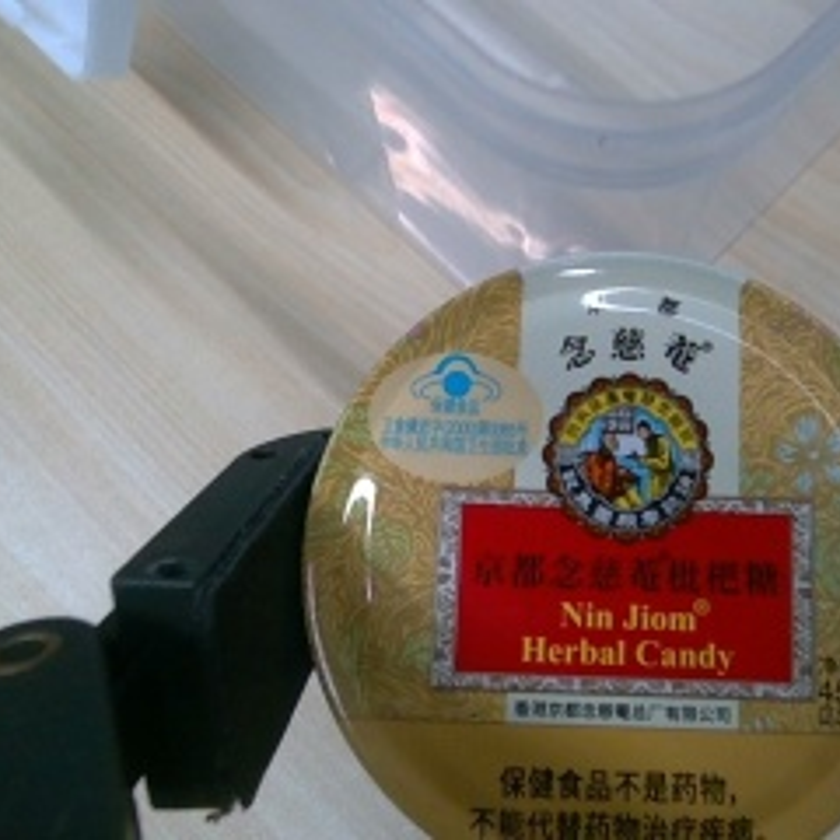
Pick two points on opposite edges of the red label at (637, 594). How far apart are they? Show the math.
True span ≈ 3.1 cm
Endpoints: (461, 588), (794, 600)
Span in pixels = √((794 − 461)² + (600 − 588)²) = 333 px
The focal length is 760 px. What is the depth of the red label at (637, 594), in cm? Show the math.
Depth = focal length × true span ÷ span in pixels = 760 × 3.1 ÷ 333 = 7.1 cm
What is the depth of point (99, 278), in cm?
21.3
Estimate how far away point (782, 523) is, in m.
0.072
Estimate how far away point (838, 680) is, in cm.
7.0
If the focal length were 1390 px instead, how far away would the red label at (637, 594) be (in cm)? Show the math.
Depth = focal length × true span ÷ span in pixels = 1390 × 3.1 ÷ 333 = 12.9 cm
